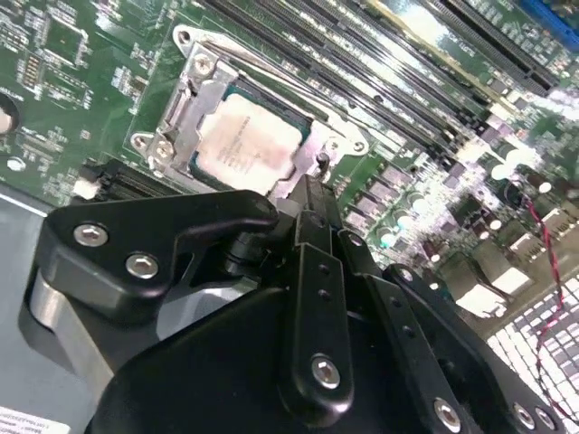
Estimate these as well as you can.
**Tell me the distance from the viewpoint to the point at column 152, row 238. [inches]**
3.1

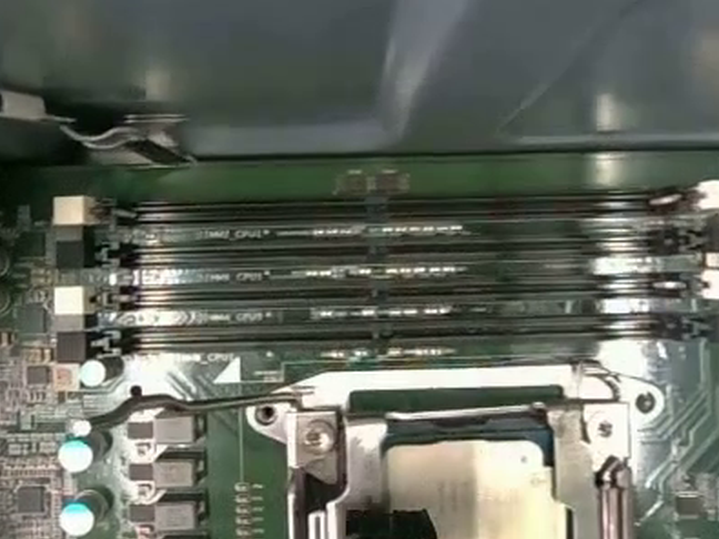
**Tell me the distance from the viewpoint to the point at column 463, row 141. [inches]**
6.8

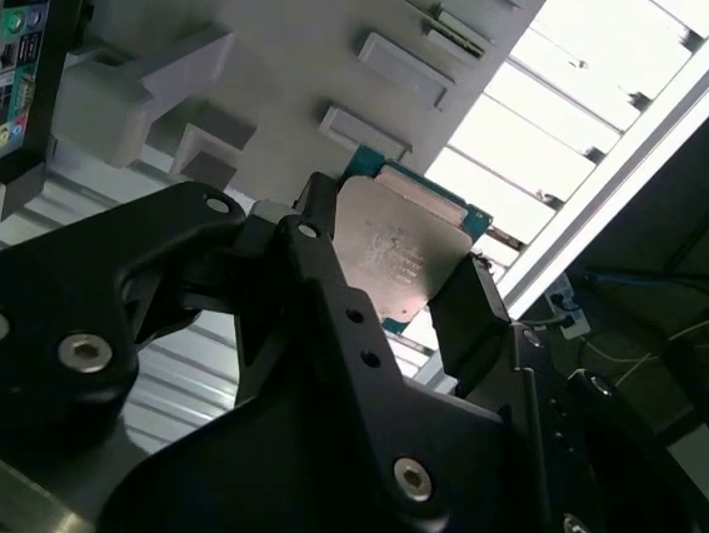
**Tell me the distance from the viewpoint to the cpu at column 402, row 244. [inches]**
5.7

